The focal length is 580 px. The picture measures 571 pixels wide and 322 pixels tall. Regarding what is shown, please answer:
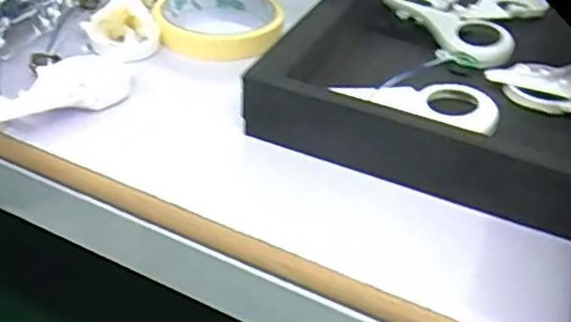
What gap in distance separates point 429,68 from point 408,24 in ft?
0.218

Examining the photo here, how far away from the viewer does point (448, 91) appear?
32.0 centimetres

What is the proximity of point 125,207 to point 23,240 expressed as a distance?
64.5 cm

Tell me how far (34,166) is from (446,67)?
242 millimetres

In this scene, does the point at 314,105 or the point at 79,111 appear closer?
the point at 314,105

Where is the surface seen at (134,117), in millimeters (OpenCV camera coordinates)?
(-90, -26, 349)

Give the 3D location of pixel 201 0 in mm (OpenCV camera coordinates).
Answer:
(-63, -121, 439)

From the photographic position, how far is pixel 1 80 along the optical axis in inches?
13.77

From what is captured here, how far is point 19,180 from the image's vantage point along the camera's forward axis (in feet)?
1.046

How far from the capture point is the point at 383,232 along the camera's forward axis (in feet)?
0.967

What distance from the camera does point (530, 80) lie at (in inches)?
13.19

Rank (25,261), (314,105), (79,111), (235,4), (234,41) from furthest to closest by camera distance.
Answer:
(25,261), (235,4), (234,41), (79,111), (314,105)

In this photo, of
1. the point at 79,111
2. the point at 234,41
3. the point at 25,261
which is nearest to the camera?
the point at 79,111

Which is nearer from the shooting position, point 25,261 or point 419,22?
point 419,22

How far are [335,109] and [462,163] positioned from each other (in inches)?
2.54

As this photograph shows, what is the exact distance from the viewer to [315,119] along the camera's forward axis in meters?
0.293

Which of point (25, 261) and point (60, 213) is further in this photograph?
point (25, 261)

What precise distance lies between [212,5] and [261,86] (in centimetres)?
17.6

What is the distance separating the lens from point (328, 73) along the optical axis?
0.354 metres

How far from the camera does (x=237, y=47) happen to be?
374 millimetres

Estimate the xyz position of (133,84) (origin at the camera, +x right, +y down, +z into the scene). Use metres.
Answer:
(-0.090, -0.045, 0.347)

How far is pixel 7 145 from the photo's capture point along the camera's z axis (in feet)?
1.012
